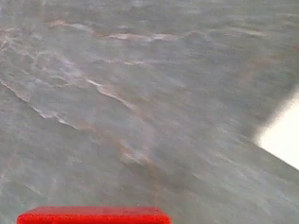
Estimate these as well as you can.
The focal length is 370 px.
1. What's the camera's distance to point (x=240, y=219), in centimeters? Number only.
15.2
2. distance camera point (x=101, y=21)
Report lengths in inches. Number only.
6.6
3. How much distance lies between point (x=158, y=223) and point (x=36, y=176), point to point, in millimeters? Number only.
94
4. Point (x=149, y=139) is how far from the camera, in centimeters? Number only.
15.8
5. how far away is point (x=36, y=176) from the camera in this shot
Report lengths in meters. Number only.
0.156
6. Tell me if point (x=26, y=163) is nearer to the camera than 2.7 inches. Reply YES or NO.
NO
